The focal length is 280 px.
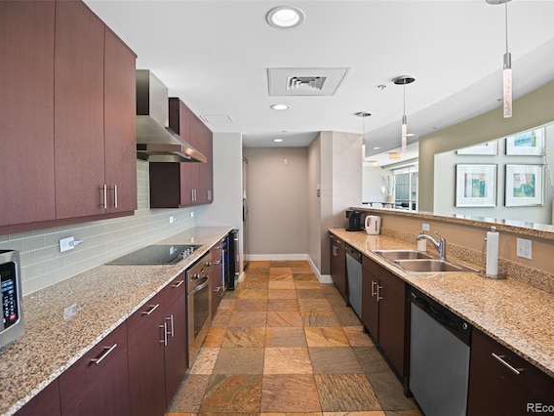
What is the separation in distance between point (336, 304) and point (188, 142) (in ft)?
9.05

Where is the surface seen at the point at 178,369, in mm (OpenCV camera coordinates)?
(-704, 1148, 2006)

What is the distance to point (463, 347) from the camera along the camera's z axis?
1.33 metres

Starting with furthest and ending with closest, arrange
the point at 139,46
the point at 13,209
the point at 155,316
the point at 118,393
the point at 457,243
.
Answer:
1. the point at 457,243
2. the point at 139,46
3. the point at 155,316
4. the point at 118,393
5. the point at 13,209

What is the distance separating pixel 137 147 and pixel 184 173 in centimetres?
105

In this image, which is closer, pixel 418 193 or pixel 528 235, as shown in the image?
pixel 528 235

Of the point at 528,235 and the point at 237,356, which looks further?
the point at 237,356

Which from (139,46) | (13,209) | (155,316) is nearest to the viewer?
(13,209)

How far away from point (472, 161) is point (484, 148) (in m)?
0.32

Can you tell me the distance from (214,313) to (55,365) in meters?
2.37

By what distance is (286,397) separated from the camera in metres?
2.00

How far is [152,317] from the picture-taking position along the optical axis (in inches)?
62.6

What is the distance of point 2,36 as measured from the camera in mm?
1006

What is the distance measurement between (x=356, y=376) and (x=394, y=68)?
8.18 ft

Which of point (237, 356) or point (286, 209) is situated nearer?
point (237, 356)

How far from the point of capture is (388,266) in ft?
7.03

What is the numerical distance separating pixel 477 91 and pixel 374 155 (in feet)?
17.9

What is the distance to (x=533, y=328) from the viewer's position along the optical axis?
1.13 meters

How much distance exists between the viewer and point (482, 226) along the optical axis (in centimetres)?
199

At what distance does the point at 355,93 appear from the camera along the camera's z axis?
9.41 ft

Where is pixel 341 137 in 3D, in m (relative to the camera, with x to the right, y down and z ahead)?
(1.06, -1.16, 4.62)

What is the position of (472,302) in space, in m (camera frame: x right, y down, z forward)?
(0.98, 0.47, 1.42)

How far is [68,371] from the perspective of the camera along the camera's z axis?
37.6 inches
